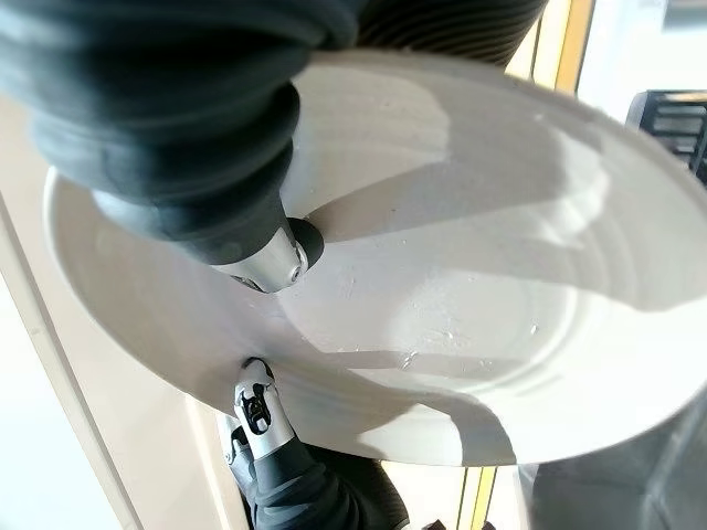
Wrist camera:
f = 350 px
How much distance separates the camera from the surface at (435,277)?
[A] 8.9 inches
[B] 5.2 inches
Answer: [B] 5.2 inches
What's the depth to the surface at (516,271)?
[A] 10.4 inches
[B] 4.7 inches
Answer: [B] 4.7 inches
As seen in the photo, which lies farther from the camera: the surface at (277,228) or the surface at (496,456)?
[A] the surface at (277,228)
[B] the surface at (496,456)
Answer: [B] the surface at (496,456)
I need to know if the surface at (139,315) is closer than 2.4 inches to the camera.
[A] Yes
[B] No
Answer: [B] No
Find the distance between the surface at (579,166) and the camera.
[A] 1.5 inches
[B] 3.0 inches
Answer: [B] 3.0 inches
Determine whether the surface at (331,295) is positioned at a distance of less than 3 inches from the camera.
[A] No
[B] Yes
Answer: [A] No
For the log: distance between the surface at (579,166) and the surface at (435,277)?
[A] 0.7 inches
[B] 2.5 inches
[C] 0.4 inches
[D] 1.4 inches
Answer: [B] 2.5 inches
